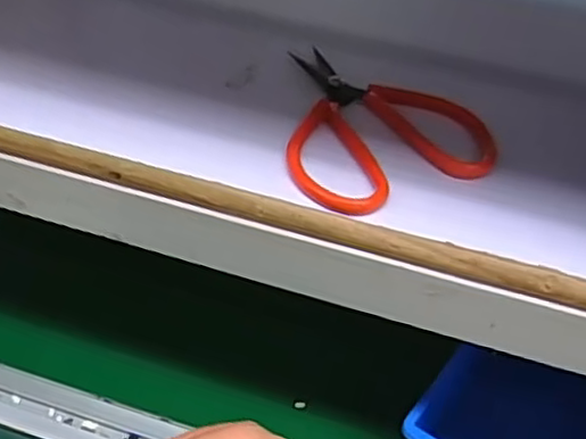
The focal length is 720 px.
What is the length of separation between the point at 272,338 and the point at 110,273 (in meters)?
0.172

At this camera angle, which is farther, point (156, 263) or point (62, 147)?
point (156, 263)

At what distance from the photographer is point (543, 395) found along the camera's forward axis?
0.468 meters

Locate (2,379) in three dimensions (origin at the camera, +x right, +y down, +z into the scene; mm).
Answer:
(-210, 116, 517)

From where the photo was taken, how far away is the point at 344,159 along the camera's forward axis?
1.115 ft

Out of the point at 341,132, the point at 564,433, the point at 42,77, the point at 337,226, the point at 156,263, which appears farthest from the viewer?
the point at 156,263

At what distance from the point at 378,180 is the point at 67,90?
0.343 metres

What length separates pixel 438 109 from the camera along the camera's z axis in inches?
14.34

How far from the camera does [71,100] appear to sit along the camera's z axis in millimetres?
579

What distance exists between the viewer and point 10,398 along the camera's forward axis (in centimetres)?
50.3

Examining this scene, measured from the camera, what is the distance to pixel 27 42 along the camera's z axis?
554mm

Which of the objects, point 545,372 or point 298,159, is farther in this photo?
point 545,372

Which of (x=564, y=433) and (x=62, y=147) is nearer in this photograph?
(x=62, y=147)

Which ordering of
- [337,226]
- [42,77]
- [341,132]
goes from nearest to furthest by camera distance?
1. [337,226]
2. [341,132]
3. [42,77]

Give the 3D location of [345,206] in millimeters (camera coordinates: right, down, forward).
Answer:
(24, -6, 321)

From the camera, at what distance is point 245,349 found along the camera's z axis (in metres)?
0.730

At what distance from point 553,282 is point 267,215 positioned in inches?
4.99

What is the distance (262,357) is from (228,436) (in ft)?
1.625

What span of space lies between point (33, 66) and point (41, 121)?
0.137 feet

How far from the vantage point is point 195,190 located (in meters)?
0.329

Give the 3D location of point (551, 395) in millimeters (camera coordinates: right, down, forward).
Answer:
(171, 116, 465)

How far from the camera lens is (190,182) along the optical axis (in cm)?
32.9

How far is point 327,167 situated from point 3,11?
328 millimetres
